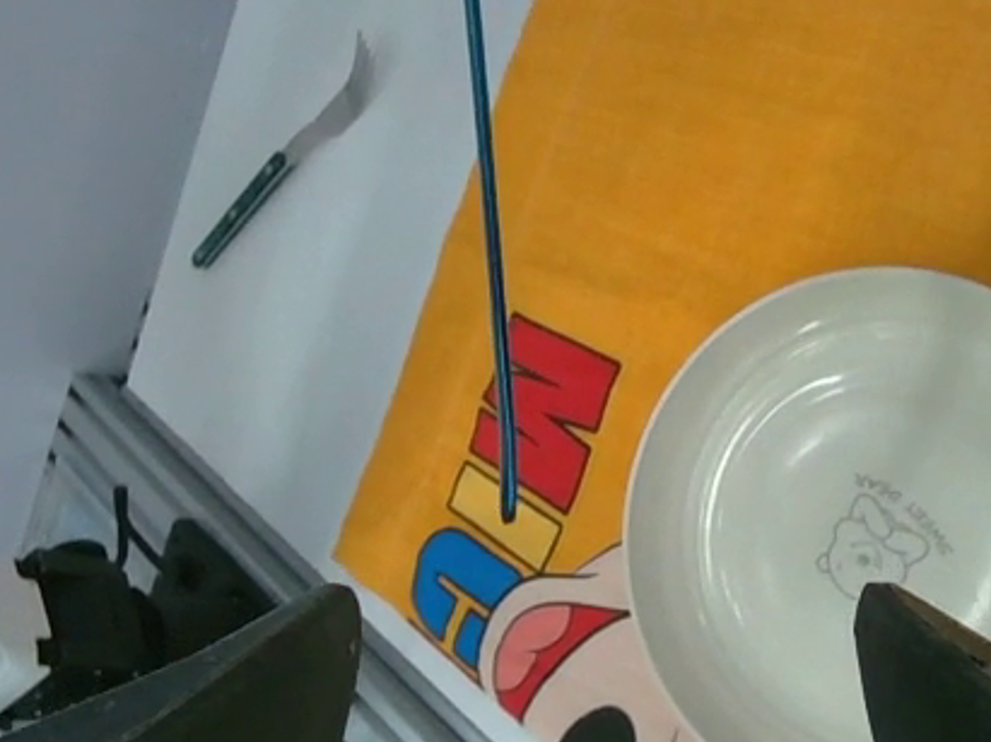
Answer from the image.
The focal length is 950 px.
In which direction and by how much should the end effector translate sideways to align with the plate seen at column 895, row 425? Roughly is fine. right by 10 centimetres
How far does the plate seen at column 895, row 425 lie from the point of view of this shot? Roughly is fine. 35 centimetres
